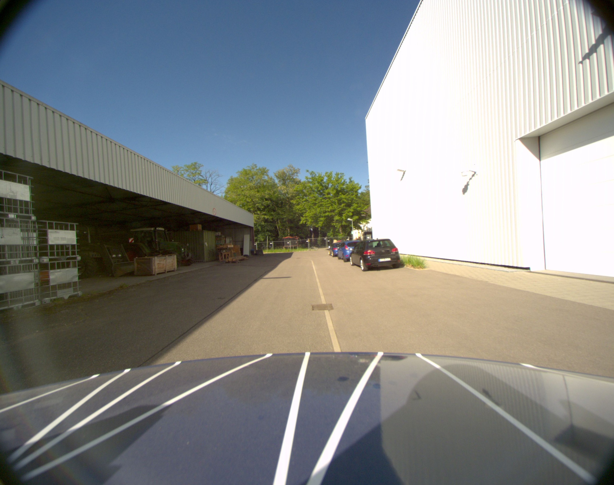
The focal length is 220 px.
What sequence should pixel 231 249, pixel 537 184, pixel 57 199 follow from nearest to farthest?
pixel 537 184 → pixel 57 199 → pixel 231 249

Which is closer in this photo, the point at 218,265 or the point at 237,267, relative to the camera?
the point at 237,267

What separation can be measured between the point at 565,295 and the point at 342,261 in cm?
1209

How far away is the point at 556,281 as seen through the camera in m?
6.20

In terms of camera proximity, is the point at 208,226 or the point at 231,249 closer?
the point at 231,249

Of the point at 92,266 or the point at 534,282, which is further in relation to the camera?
the point at 92,266

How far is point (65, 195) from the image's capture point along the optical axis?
499 inches

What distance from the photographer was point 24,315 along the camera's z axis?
5441 mm

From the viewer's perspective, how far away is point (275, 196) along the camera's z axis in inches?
1896

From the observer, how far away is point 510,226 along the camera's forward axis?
294 inches

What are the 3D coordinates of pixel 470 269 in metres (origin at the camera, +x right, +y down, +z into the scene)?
(6.58, 1.01, 8.76)

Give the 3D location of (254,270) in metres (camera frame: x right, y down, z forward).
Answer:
(-3.30, 1.59, 13.24)

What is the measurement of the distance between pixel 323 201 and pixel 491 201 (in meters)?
32.4

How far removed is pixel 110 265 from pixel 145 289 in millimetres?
5270

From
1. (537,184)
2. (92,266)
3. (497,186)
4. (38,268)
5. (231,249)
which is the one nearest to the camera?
(38,268)

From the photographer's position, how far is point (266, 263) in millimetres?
17487

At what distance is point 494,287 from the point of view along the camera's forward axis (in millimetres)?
5989

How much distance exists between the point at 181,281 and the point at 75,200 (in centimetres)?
1064

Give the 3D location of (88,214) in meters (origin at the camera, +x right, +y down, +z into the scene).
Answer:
(-17.87, -2.44, 17.57)

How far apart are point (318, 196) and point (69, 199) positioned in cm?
3113

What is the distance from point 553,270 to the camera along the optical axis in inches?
269

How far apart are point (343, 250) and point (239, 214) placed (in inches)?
528

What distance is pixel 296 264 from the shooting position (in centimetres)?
1620
